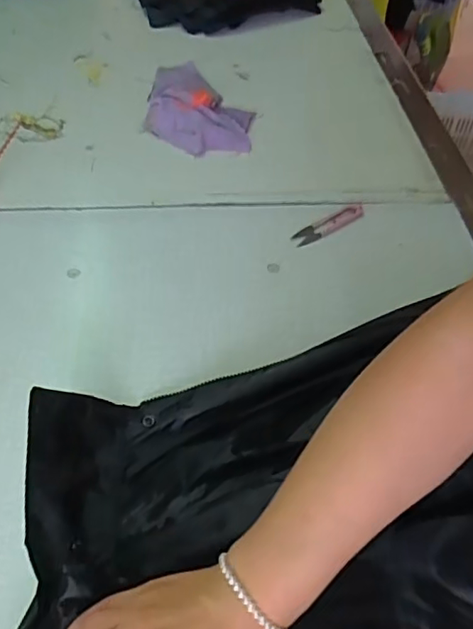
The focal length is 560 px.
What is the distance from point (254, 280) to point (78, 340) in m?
0.20

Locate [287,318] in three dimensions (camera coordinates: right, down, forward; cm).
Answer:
(5.2, 0.4, 58.2)

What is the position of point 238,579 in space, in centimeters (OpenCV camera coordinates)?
(0.1, 15.9, 34.5)

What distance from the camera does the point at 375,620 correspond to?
416mm

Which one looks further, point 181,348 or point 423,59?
point 423,59

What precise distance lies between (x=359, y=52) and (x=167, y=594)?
3.229 feet

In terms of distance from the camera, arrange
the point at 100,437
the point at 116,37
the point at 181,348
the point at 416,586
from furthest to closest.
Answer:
1. the point at 116,37
2. the point at 181,348
3. the point at 100,437
4. the point at 416,586

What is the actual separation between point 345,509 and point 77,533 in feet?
0.71

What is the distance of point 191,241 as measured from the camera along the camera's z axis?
2.099ft

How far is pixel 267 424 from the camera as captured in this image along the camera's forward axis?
1.566 ft

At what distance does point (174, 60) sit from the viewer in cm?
94.3

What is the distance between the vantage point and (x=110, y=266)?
0.61 m

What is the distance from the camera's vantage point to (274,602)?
13.36 inches

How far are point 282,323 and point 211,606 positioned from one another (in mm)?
297

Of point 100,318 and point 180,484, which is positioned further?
point 100,318

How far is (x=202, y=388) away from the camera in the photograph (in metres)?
0.51

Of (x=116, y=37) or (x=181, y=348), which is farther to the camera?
(x=116, y=37)

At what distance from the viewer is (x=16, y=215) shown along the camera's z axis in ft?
2.16

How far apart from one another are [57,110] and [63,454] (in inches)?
21.91

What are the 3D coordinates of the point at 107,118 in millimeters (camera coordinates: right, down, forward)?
(-191, -291, 802)

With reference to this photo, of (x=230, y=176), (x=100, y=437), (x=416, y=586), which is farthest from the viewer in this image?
(x=230, y=176)

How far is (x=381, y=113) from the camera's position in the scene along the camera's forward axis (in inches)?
41.16

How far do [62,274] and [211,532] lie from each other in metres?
0.32
